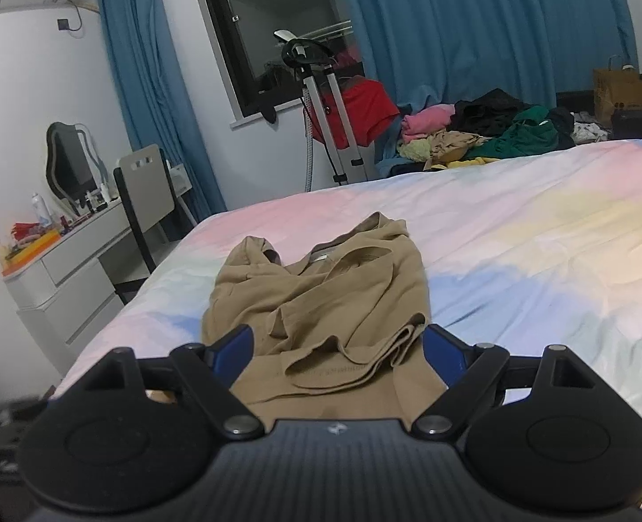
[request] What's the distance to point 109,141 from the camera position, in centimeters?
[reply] I'd say 165.1 centimeters.
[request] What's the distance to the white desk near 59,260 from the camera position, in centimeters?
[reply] I'd say 97.8 centimeters.
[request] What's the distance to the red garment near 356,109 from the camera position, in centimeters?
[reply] I'd say 125.7 centimeters.
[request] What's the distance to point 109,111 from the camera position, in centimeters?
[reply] I'd say 164.0 centimeters.
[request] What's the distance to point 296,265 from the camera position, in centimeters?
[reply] I'd say 47.6 centimeters.
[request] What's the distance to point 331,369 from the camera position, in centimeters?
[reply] I'd say 28.4 centimeters.
